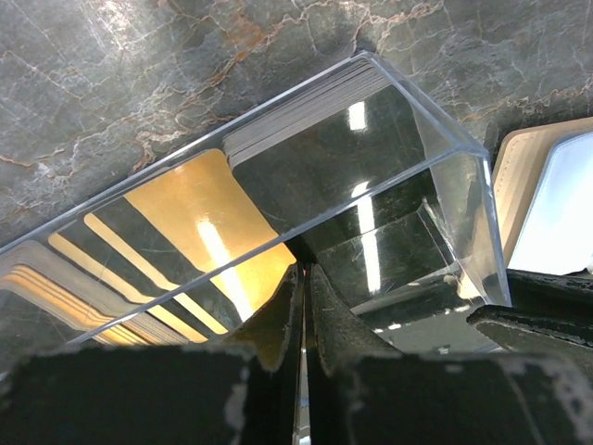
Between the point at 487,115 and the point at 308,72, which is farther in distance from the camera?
the point at 487,115

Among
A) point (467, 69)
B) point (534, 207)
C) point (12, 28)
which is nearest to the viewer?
point (12, 28)

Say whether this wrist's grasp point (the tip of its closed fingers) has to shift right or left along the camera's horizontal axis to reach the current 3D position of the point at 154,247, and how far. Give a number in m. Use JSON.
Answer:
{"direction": "left", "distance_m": 0.059}

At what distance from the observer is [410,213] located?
175 mm

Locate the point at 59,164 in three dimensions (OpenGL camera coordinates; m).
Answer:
(-0.076, 0.019, -0.132)

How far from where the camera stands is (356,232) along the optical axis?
0.588 feet

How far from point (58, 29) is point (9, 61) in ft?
0.06

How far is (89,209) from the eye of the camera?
144 millimetres

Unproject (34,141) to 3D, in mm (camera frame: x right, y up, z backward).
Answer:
(-80, 25, -126)

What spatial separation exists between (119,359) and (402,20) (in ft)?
0.40

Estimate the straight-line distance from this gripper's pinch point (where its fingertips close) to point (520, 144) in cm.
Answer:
9.7

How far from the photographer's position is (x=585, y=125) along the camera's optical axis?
15.1cm

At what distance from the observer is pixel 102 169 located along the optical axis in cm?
13.6

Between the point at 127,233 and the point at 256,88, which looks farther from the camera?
the point at 127,233

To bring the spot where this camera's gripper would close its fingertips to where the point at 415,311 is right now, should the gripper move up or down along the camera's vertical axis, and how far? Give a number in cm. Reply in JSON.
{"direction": "down", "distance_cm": 3.2}

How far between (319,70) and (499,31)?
2.39 inches

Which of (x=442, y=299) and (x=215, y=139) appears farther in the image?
(x=442, y=299)

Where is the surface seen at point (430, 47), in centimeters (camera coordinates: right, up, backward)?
(4.3, 5.6, -12.7)

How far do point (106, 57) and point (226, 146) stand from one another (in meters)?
0.04

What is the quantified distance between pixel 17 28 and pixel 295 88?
0.248ft

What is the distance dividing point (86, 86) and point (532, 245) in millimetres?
202

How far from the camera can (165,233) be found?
6.15 inches

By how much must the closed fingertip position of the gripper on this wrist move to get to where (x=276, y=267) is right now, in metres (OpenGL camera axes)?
(-0.012, -0.001, -0.032)

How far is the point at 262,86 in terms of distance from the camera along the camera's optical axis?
4.98 inches

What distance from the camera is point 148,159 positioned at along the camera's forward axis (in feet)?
0.45

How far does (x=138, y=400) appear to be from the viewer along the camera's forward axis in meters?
0.03

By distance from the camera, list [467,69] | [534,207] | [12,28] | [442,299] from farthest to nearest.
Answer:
[442,299]
[534,207]
[467,69]
[12,28]
